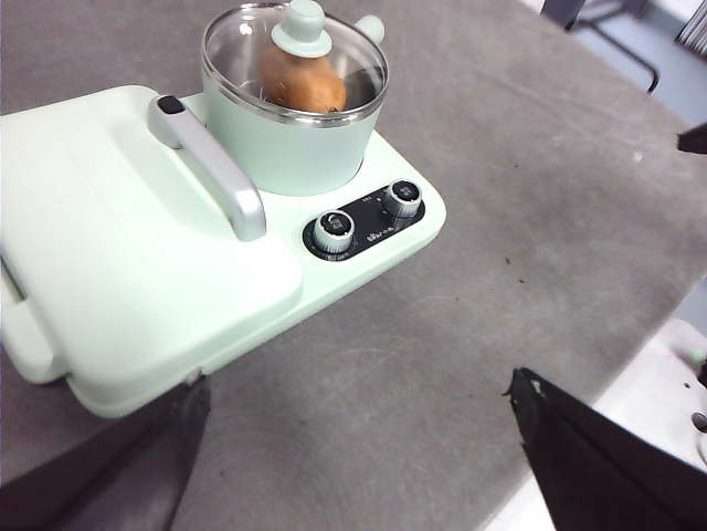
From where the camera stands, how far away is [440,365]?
45.2cm

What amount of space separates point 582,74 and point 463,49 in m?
0.210

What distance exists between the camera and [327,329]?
0.447 meters

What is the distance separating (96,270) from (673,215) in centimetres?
67.8

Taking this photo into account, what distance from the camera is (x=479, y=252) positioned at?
54.6 cm

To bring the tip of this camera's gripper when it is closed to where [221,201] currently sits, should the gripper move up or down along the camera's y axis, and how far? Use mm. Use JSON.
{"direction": "up", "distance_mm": 79}

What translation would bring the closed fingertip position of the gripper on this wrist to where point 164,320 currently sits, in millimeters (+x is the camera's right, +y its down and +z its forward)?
(-128, 5, 200)

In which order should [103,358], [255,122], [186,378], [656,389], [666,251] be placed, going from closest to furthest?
1. [103,358]
2. [186,378]
3. [255,122]
4. [656,389]
5. [666,251]

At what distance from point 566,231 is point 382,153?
0.248 m

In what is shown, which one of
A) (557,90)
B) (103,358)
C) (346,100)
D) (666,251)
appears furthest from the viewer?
(557,90)

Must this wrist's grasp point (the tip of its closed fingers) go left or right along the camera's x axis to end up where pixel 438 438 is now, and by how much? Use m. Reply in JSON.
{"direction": "right", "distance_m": 0.061}

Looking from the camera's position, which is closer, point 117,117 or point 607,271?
point 117,117

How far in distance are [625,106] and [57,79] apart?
0.797 metres

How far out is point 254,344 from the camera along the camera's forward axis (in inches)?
15.14

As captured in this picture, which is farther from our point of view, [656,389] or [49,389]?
[656,389]

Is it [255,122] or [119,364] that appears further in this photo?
[255,122]

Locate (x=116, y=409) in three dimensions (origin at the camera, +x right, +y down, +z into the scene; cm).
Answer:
(-15.7, 9.2, 32.3)

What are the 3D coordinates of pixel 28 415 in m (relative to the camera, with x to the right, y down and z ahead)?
(-0.234, 0.105, 0.353)

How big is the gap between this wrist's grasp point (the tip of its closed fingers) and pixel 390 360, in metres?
0.325

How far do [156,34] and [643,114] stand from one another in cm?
72.9

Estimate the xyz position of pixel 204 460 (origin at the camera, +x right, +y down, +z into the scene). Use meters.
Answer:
(-0.113, 0.140, 0.363)

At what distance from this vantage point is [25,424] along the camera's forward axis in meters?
0.349

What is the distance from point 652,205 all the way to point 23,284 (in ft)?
2.297

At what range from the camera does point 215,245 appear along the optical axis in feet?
1.189

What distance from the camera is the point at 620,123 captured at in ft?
2.530

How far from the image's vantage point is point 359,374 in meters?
0.429

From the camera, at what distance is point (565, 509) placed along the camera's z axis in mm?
97
